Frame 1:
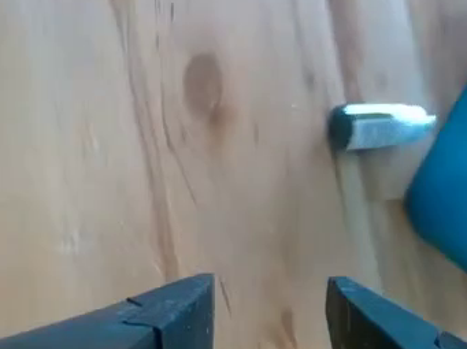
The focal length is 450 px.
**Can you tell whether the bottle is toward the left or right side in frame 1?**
right

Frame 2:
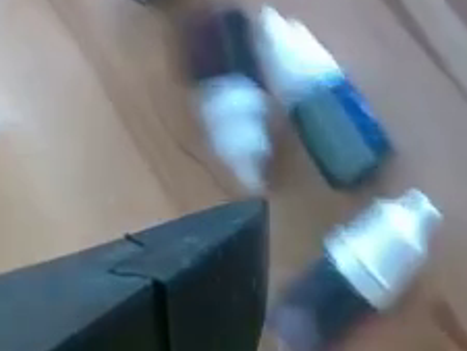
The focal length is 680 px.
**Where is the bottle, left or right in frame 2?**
right

